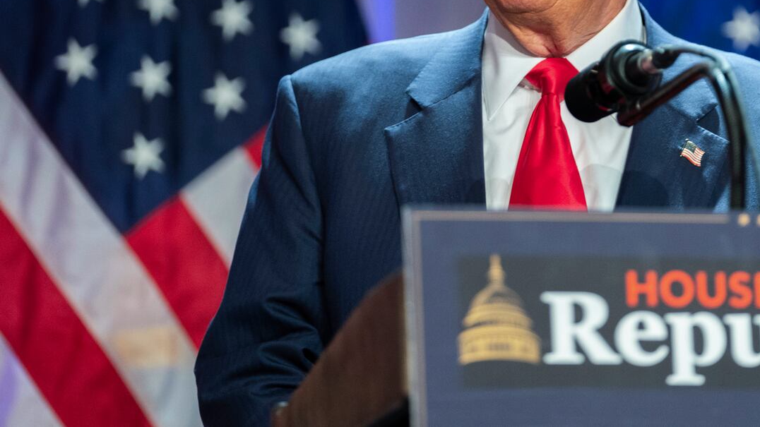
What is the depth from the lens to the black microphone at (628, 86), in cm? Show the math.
Edges: (575, 117), (669, 48)
Real size parallel to the image plane ~ 9.1 cm
Apparent size = sqrt((669 - 575)**2 + (117 - 48)**2) = 117 px
Focal length ~ 6540 px
Distance from the camera = focal length * real size / apparent size = 6540 * 9.1 / 117 = 508.7 cm
